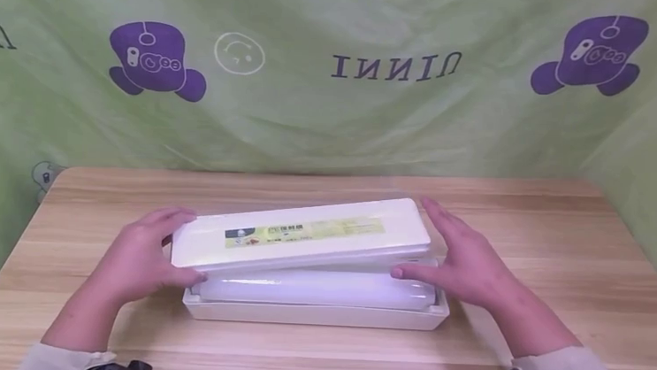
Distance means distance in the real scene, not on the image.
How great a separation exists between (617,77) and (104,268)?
74.8cm

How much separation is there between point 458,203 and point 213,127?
1.471ft

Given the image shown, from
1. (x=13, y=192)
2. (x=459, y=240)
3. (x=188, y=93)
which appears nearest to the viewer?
(x=459, y=240)

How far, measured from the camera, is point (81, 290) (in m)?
0.429

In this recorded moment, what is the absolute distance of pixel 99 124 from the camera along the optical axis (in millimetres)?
654

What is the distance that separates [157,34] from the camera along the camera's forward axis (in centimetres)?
51.0

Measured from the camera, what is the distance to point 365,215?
573 millimetres

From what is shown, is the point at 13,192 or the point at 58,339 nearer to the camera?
the point at 58,339

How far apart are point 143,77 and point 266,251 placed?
32.2cm

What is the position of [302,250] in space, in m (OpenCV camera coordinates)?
(-0.034, 0.093, 0.534)

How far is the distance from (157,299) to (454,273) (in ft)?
1.324

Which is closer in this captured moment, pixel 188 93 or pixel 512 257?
pixel 188 93

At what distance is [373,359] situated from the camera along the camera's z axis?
22.27 inches

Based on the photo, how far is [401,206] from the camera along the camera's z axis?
1.936 ft

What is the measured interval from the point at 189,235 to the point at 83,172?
1.191 feet

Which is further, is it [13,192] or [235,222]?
[13,192]

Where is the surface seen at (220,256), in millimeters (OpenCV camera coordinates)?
(-137, 101, 516)

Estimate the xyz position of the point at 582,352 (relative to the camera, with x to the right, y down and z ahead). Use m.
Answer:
(0.244, 0.179, 0.439)

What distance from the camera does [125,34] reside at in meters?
0.498

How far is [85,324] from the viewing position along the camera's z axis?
415mm

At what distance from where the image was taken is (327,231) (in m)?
0.546

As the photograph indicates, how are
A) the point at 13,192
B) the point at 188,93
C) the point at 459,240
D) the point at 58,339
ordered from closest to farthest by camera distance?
the point at 58,339, the point at 459,240, the point at 188,93, the point at 13,192

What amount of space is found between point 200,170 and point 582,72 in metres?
0.640
